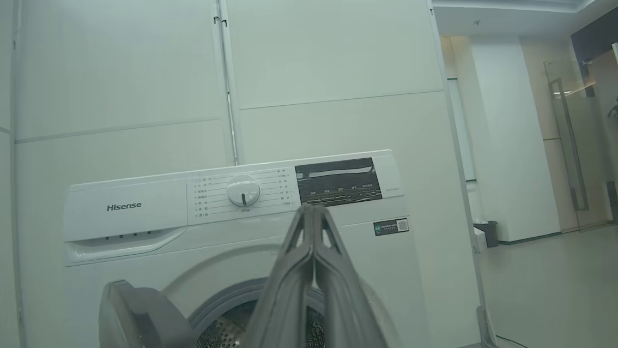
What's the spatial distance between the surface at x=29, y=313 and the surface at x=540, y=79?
434.9 centimeters
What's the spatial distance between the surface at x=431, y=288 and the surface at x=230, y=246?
91.1 centimeters
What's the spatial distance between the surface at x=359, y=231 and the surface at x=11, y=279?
108.6 centimeters
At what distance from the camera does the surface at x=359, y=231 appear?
43.7 centimeters
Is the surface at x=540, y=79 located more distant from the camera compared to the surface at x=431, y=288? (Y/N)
Y
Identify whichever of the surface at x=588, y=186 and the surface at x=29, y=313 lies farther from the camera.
The surface at x=588, y=186
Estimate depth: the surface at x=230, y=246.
40.1 centimeters
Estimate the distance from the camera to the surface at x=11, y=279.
78.1 centimeters
